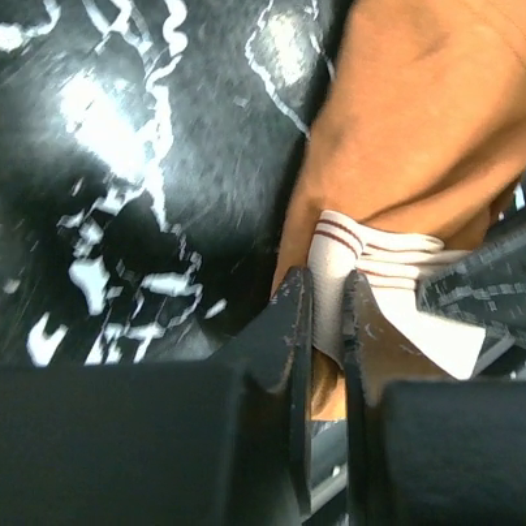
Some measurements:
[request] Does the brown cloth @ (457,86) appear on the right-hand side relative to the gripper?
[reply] Yes
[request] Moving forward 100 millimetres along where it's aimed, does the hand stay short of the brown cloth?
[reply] No
